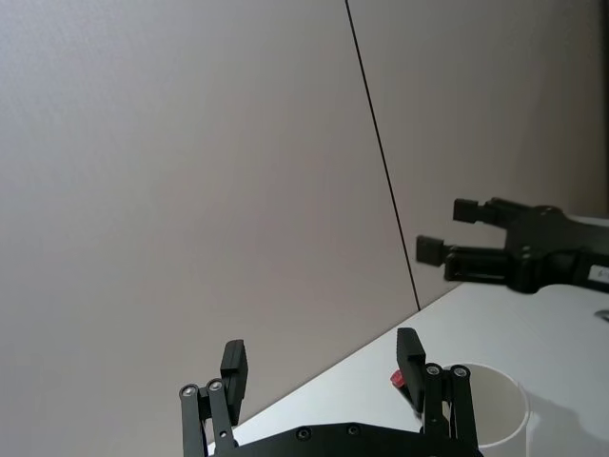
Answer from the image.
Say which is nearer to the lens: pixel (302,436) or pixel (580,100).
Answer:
pixel (302,436)
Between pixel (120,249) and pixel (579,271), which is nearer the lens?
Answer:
pixel (579,271)
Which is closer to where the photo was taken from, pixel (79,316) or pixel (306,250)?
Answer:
pixel (79,316)
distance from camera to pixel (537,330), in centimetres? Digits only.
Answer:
51.0
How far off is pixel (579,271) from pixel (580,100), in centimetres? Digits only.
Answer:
71.2
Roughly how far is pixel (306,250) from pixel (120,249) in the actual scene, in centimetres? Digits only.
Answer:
22.7
